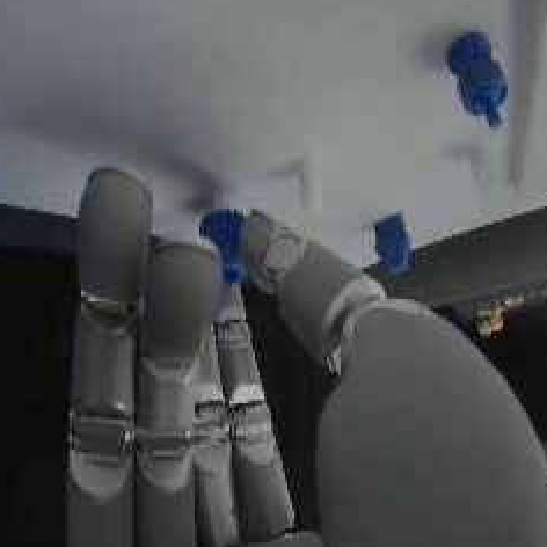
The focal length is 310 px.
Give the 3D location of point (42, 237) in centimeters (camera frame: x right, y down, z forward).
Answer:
(-11.7, -2.0, 13.7)

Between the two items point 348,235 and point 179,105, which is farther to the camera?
point 348,235

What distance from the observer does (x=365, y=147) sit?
117mm

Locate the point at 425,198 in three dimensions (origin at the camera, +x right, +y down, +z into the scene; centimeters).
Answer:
(8.0, -3.5, 15.7)

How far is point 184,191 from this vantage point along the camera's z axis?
4.95 inches

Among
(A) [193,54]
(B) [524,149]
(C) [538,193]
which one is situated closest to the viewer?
(A) [193,54]

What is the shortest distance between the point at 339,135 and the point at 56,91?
3.54 inches

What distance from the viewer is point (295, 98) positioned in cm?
9.2

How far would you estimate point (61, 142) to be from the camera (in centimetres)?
8.4

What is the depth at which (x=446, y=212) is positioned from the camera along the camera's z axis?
176 millimetres

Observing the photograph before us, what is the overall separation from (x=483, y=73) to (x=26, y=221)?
0.577 ft

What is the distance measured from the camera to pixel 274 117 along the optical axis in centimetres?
9.9

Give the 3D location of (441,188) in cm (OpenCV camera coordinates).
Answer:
(8.6, -3.9, 15.0)

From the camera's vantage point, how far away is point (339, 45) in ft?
0.25

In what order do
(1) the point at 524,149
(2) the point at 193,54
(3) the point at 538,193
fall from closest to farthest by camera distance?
1. (2) the point at 193,54
2. (1) the point at 524,149
3. (3) the point at 538,193

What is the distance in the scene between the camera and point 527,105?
83 mm

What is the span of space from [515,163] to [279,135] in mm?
112

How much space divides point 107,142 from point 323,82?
0.219 ft

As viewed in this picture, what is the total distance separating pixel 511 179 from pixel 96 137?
18.7 centimetres

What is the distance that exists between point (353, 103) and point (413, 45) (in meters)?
0.03

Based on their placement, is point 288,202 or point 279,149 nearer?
point 279,149

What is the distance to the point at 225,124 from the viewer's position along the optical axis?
0.10m

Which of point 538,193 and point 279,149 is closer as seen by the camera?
point 279,149
